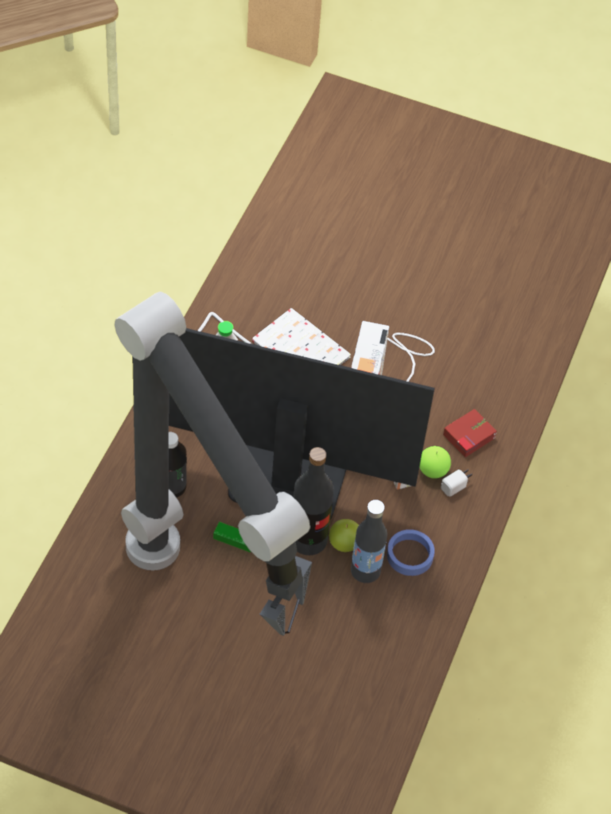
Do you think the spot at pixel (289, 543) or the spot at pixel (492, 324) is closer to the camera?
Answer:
spot at pixel (289, 543)
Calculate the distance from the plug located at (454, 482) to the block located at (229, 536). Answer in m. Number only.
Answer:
0.47
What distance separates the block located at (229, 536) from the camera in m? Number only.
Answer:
3.55
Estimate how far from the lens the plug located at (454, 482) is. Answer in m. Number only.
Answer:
3.64
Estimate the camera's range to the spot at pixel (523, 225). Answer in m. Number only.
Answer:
4.12
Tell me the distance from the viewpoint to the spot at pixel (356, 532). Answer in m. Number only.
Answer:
3.53
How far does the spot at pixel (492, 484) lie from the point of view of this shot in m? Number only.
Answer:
3.69
